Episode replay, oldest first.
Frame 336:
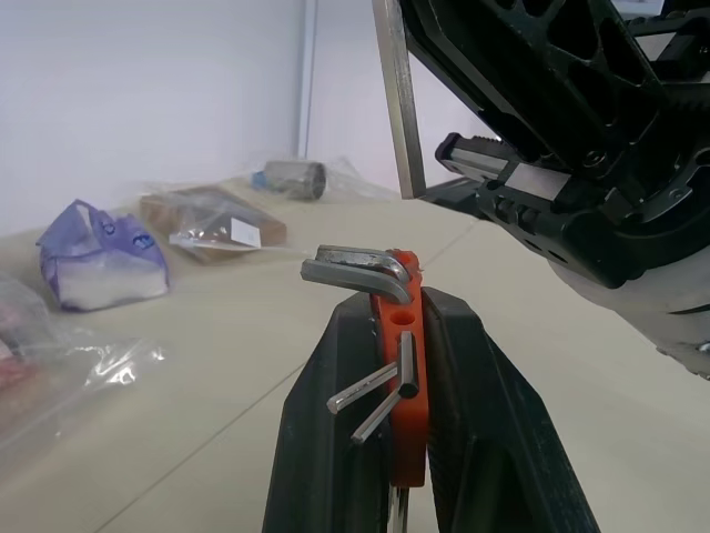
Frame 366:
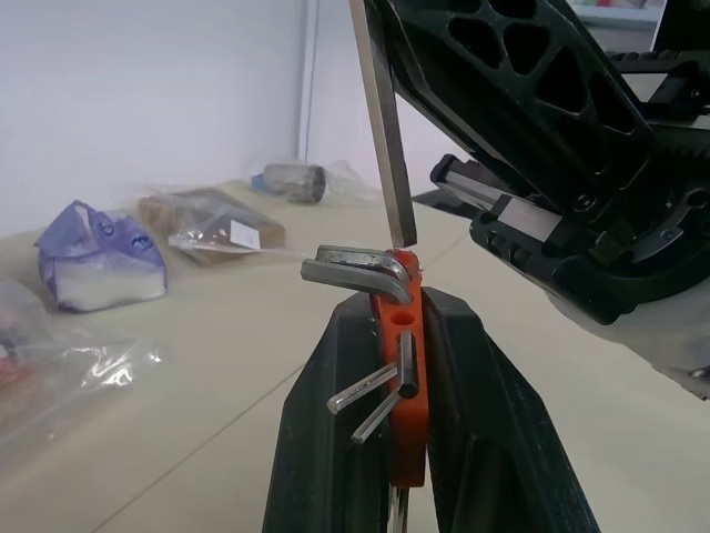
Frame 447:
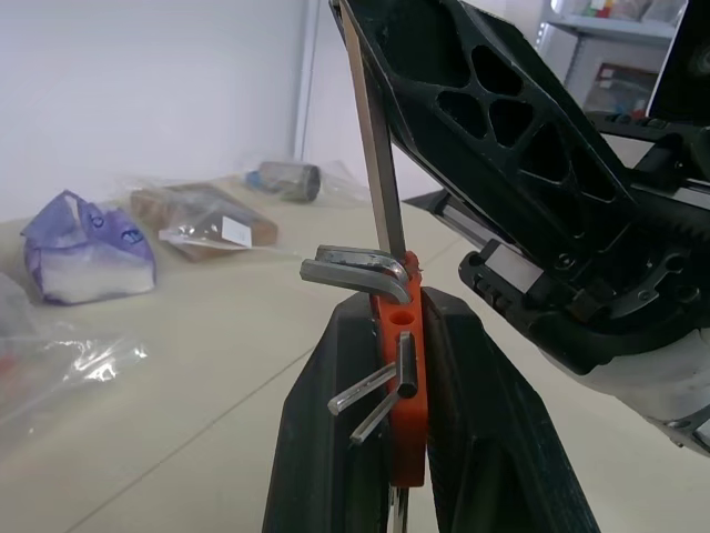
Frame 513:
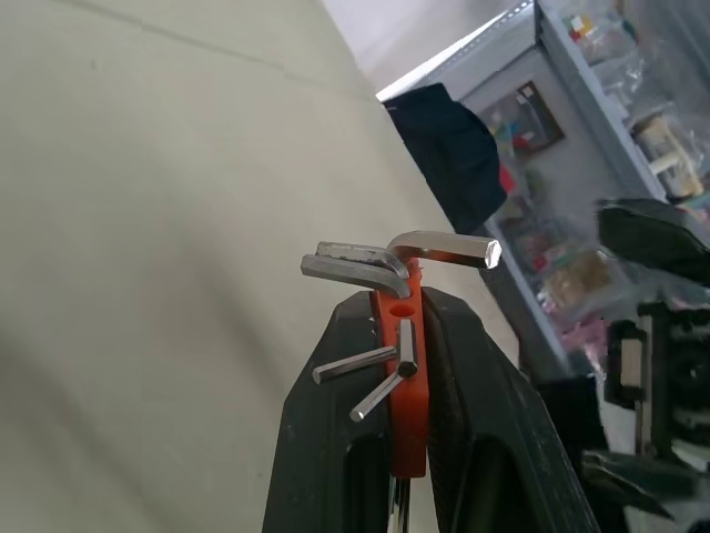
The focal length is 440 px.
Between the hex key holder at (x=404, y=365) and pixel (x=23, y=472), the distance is 3 inches.
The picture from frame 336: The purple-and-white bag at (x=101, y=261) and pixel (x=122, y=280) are 1 inch apart.
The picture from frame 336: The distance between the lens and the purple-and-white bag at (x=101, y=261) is 15 inches.
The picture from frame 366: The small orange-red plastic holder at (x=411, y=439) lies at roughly 3 inches from the camera.
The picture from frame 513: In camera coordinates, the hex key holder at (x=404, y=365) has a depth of 3 inches.
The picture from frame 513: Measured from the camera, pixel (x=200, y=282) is 6 inches away.
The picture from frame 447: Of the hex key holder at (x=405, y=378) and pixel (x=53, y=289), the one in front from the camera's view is the hex key holder at (x=405, y=378).
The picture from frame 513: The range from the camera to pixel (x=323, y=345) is 3 inches.
